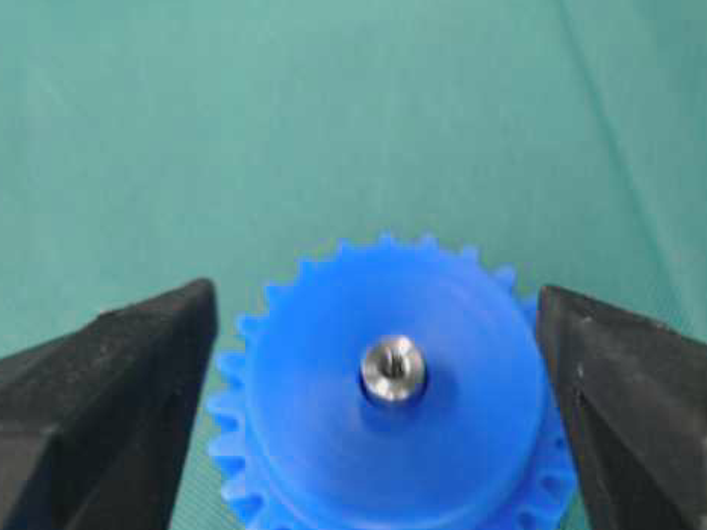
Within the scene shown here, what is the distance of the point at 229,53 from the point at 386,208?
0.07m

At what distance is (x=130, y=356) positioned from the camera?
11.7 centimetres

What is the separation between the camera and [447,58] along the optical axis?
27.9 cm

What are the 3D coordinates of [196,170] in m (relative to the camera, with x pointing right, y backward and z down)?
(-0.043, -0.268, -0.026)

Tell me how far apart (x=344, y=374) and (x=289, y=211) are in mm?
78

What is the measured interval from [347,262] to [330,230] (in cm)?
5.3

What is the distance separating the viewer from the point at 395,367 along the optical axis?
187 mm

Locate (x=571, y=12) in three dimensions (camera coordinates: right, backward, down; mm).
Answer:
(63, -282, -73)

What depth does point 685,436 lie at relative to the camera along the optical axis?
10.4cm

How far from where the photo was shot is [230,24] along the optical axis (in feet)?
0.95

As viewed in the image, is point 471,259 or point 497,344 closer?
point 497,344

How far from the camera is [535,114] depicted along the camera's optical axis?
0.879 feet

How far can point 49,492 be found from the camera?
0.310 ft

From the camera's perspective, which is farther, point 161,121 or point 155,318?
point 161,121

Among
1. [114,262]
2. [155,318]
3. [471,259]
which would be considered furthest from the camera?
[114,262]

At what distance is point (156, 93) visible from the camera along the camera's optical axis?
0.28 m

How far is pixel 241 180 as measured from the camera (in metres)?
0.27

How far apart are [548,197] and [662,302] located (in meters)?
0.04

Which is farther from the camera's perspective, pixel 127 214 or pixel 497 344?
pixel 127 214

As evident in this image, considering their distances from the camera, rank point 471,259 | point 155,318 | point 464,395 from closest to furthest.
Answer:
point 155,318, point 464,395, point 471,259

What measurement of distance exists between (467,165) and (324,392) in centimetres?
9.5

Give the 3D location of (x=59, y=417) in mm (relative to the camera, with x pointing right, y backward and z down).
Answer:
(-29, -99, 15)

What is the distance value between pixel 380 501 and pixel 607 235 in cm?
10.5
